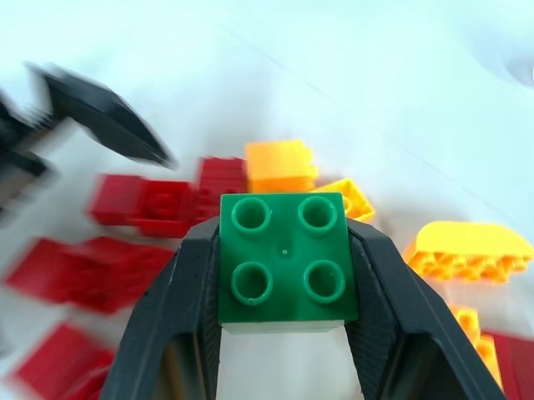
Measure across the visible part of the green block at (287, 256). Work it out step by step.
Real size ≈ 3.1 cm
Opposite edges: (287, 194), (288, 321)
Size in pixels = √((288 - 287)² + (321 - 194)²) = 127 px
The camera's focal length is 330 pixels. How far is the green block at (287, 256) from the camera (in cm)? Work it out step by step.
Depth = focal length × real size / size in pixels = 330 × 3.1 / 127 = 8.1 cm
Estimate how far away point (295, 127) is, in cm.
26.5
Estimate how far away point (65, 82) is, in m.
0.14
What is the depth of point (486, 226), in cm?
17.2
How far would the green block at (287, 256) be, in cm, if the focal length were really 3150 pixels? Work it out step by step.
Depth = focal length × real size / size in pixels = 3150 × 3.1 / 127 = 76.9 cm
